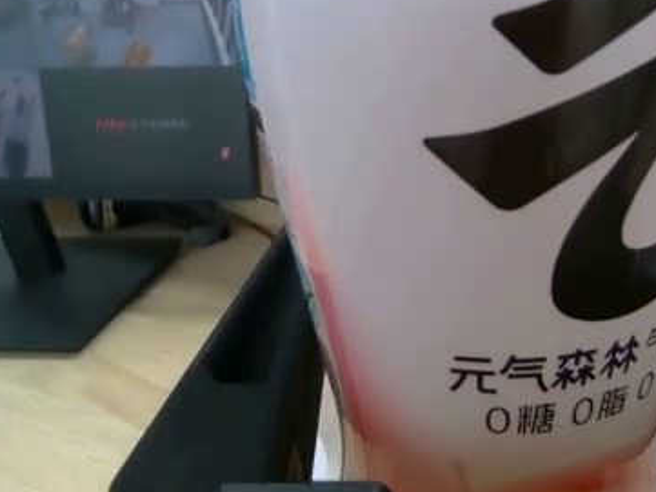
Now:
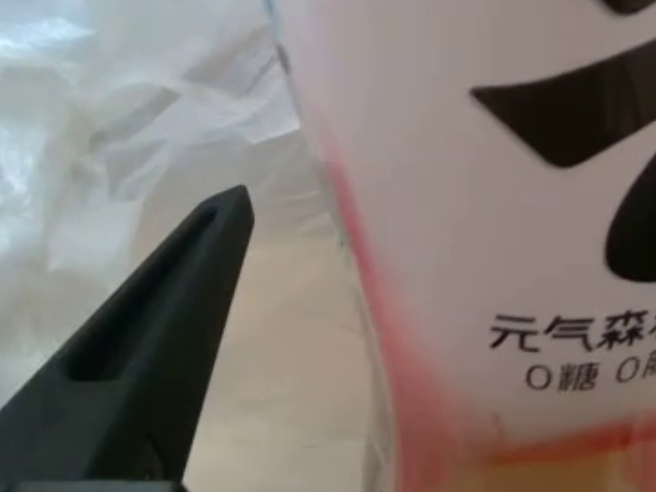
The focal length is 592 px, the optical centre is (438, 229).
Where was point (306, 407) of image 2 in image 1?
hidden
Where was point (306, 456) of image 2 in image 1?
hidden
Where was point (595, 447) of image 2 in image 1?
on the gripper
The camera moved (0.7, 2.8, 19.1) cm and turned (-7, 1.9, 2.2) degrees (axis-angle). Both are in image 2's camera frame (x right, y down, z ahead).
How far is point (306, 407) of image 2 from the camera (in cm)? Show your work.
Same point in image 1: hidden, so can't triangulate
Estimated depth: about 17.3 cm
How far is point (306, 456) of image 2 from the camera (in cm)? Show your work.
Same point in image 1: hidden, so can't triangulate
Estimated depth: about 16.0 cm
